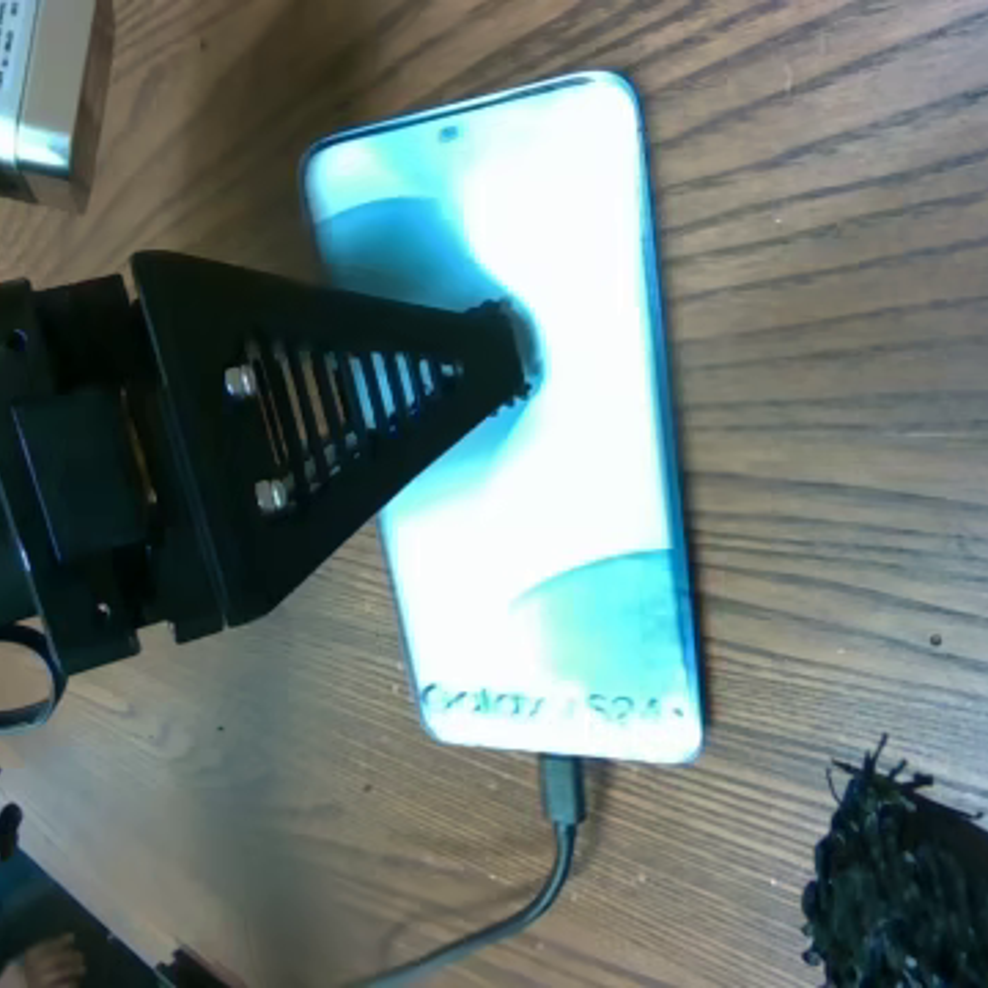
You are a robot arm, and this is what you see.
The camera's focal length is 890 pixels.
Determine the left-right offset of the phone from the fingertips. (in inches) right by 0.6 inches
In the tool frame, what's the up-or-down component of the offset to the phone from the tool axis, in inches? up by 1.9 inches
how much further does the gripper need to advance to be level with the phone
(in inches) around 5.3 inches
